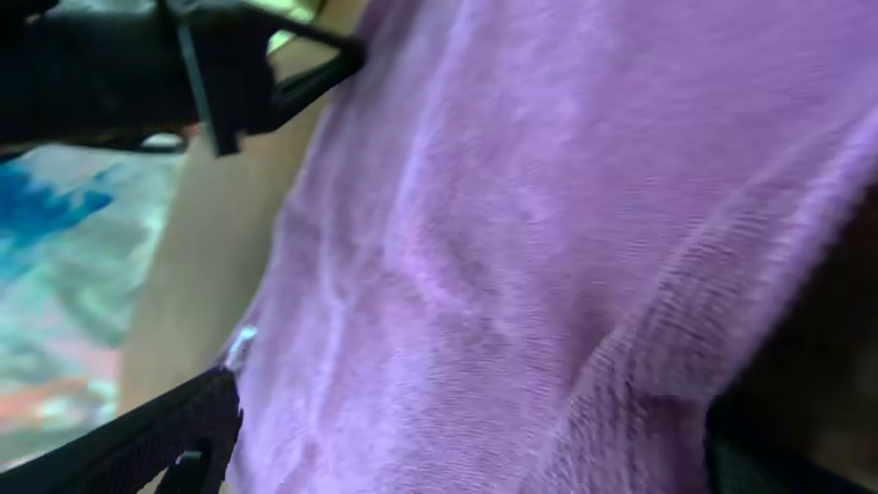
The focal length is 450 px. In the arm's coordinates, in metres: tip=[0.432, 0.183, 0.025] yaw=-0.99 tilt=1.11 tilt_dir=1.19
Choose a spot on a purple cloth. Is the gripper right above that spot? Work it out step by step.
Purple cloth: at (590, 170)
Spot straight below the gripper: (537, 413)
Offset right in the image ≈ 0.025 m
Offset up in the image ≈ 0.063 m
Image right, in the arm's axes = (cos(yaw), sin(yaw)) = (cos(-0.99), sin(-0.99)) = (0.549, -0.836)
Image up, in the arm's axes = (-sin(yaw), cos(yaw)) = (0.836, 0.549)
Move = offset right × image right + offset up × image up = 0.025 × (0.549, -0.836) + 0.063 × (0.836, 0.549) = (0.066, 0.014) m
New position = tip + move = (0.432, 0.183) + (0.066, 0.014) = (0.498, 0.197) m
Length of the move = √(0.066² + 0.014²) = 0.067 m
Lined up (within 0.02 m)? 0.067 ≥ 0.02, so no
